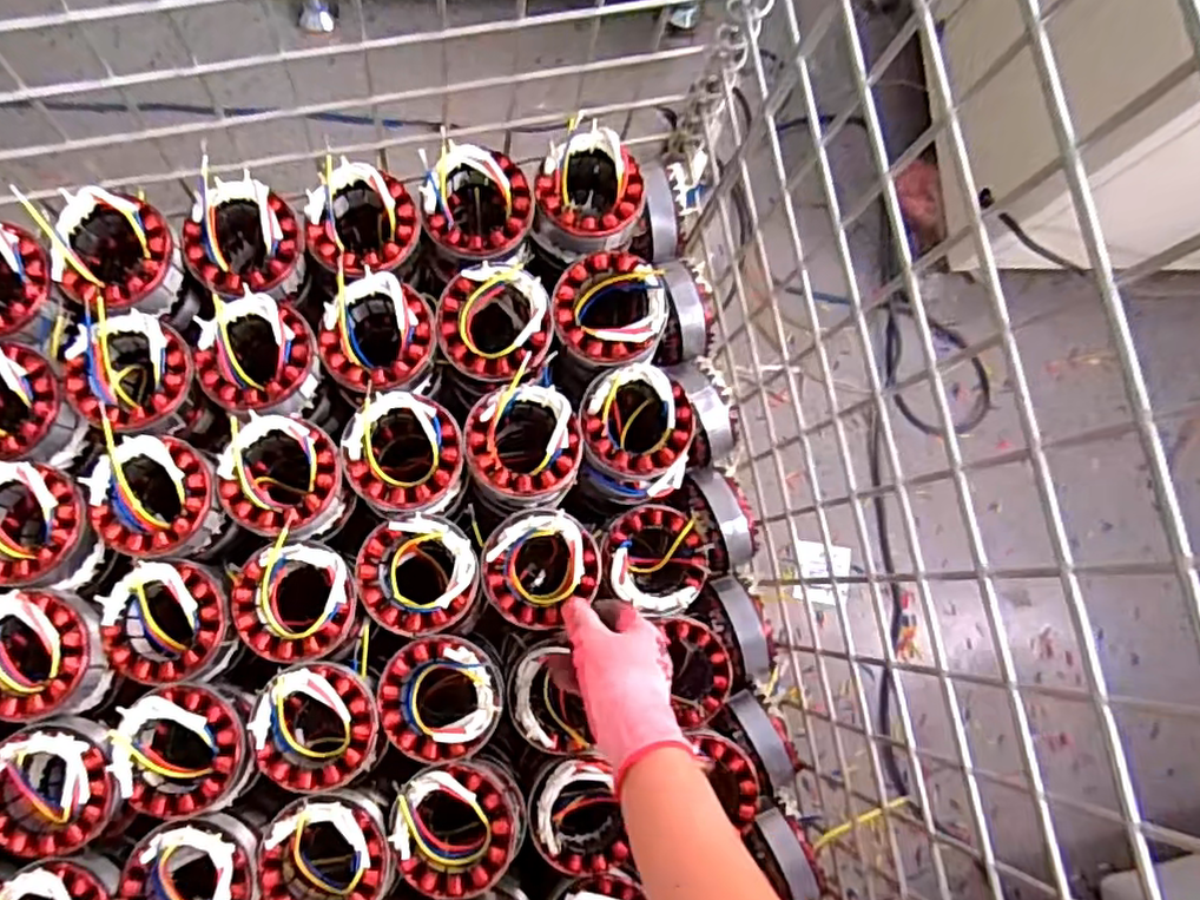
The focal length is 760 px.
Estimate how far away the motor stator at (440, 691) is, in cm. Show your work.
Endpoints: (440, 634), (440, 762)
Physical size ≈ 9.1 cm
Apparent size = 762 − 634 = 128 px
Distance = focal length × physical size / apparent size = 760 × 9.1 / 128 = 54.0 cm
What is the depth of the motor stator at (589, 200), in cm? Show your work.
Endpoints: (589, 121), (589, 255)
Physical size ≈ 10.8 cm
Apparent size = 255 − 121 = 134 px
Distance = focal length × physical size / apparent size = 760 × 10.8 / 134 = 61.3 cm
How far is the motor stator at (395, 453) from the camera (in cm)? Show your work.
Endpoints: (402, 390), (402, 516)
Physical size ≈ 9.4 cm
Apparent size = 516 − 390 = 126 px
Distance = focal length × physical size / apparent size = 760 × 9.4 / 126 = 56.7 cm
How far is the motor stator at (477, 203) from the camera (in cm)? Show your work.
Endpoints: (465, 142), (465, 267)
Physical size ≈ 9.9 cm
Apparent size = 267 − 142 = 125 px
Distance = focal length × physical size / apparent size = 760 × 9.9 / 125 = 60.2 cm
